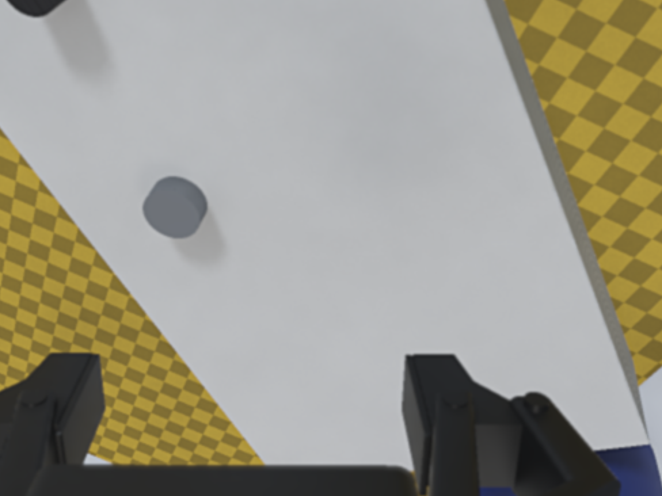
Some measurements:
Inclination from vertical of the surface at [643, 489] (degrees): 1°
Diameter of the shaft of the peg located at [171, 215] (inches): 0.6 inches
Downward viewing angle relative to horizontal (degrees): 49°
